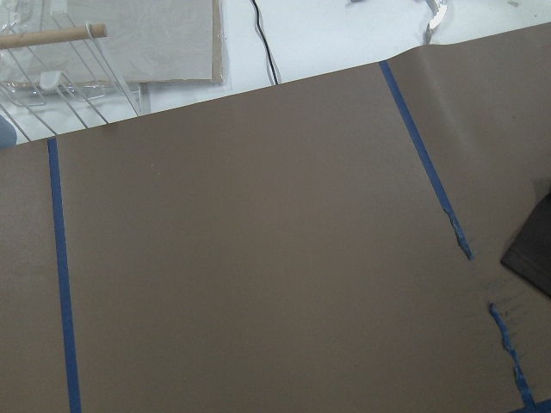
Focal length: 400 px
### Camera distance of the surface at <126, 334>?
[1] 38.7 centimeters
[2] 64.2 centimeters
1

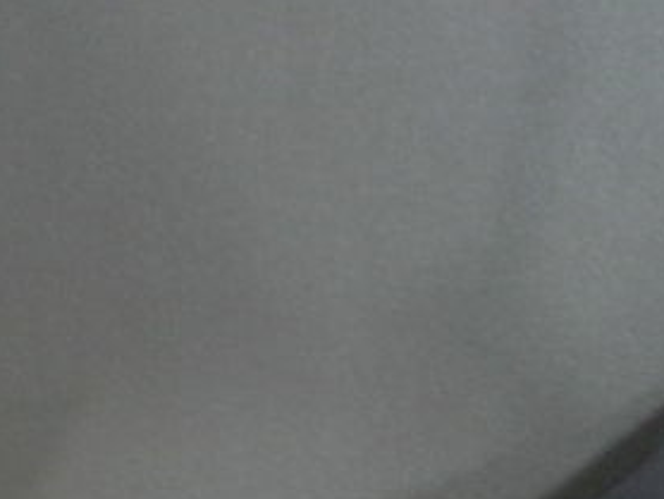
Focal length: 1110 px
### Camera distance of the surface at <22, 450>?
[1] 72.4 centimeters
[2] 33.1 centimeters
[3] 158.5 centimeters
[4] 15.1 centimeters
4

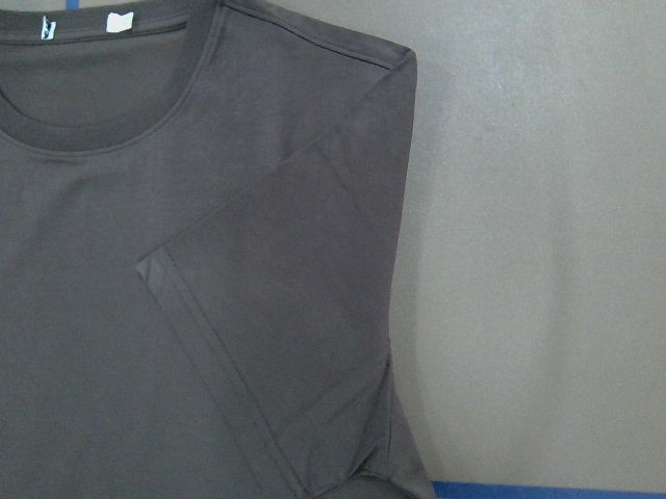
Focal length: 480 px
### Camera distance of the surface at <284, 394>?
[1] 10.8 centimeters
[2] 28.4 centimeters
[3] 17.5 centimeters
2

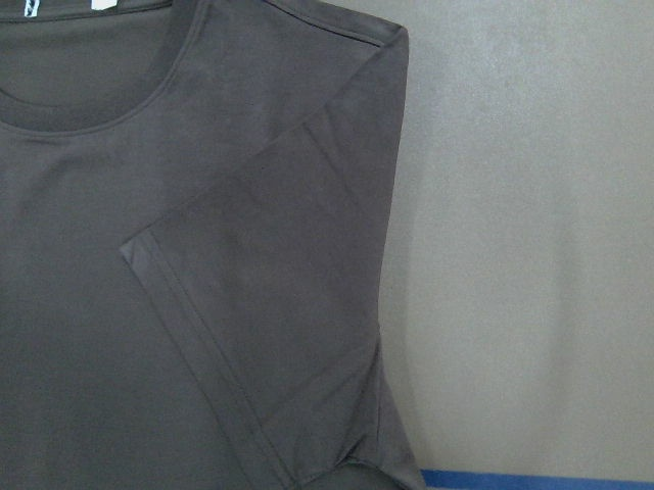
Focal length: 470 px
### Camera distance of the surface at <349, 111>?
[1] 19.4 centimeters
[2] 27.6 centimeters
2

